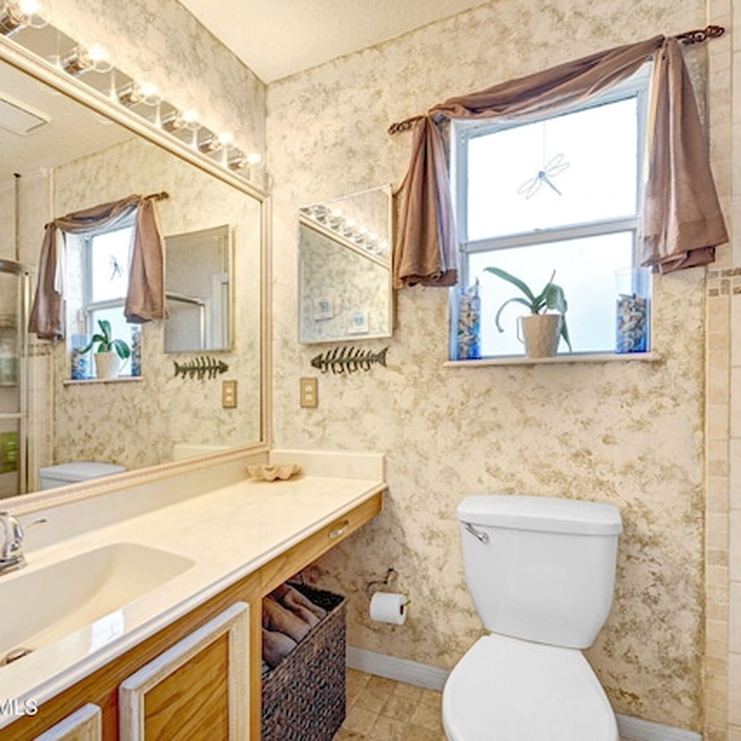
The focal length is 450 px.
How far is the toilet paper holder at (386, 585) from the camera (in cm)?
172.9
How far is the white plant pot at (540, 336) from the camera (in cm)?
141.8
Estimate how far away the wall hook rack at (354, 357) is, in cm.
179.1
